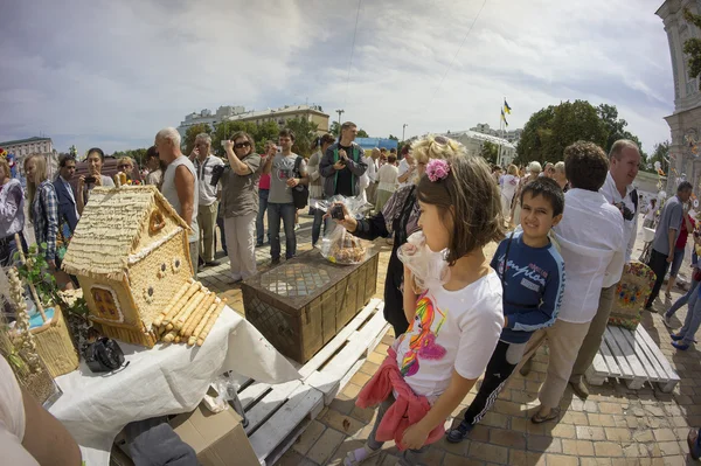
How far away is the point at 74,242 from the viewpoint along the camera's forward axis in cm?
138

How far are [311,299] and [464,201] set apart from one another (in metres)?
1.64

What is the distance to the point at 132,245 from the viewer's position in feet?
4.17

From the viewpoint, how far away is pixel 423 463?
2.05 meters

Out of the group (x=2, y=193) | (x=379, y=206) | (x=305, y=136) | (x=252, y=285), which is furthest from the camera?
(x=305, y=136)

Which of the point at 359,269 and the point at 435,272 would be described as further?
the point at 359,269

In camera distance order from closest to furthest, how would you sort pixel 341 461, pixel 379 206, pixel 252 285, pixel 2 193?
pixel 341 461
pixel 252 285
pixel 2 193
pixel 379 206

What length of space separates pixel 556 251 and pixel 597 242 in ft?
1.31

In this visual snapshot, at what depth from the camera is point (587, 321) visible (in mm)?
2188

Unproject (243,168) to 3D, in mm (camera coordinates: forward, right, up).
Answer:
(3904, -1369, 823)

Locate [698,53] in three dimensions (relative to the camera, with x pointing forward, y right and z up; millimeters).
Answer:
(9836, 11211, 5804)

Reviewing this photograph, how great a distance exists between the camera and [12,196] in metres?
3.83

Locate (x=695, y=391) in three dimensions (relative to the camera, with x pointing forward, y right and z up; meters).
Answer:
(2.93, 3.32, -1.53)

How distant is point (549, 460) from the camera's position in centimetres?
212

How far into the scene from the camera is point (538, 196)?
1986mm

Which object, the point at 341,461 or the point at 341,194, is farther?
the point at 341,194

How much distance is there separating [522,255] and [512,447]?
141 centimetres

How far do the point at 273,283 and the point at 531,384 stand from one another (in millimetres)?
2551

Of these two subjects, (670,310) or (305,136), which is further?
(305,136)

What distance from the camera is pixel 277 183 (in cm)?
472

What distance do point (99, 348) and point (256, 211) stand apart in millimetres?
3151

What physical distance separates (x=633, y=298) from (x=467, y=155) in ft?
11.6

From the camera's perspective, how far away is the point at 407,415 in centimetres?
140
